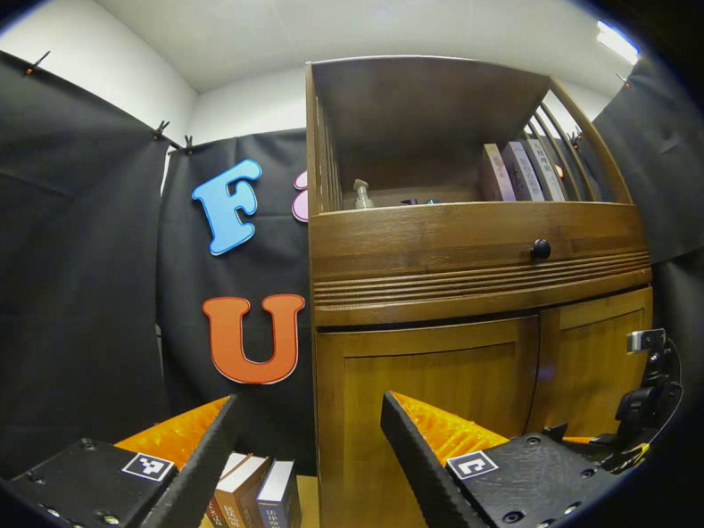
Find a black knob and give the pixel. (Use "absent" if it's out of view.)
x=540, y=250
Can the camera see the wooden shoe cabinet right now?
yep
